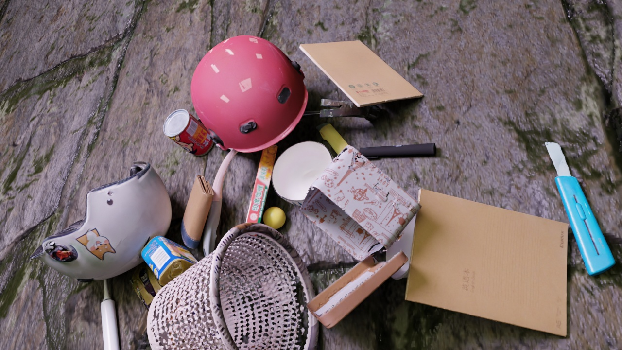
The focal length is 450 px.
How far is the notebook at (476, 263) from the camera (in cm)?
58.1
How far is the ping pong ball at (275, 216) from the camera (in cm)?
79.7
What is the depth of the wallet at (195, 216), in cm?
84.1
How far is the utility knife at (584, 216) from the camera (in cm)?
61.7
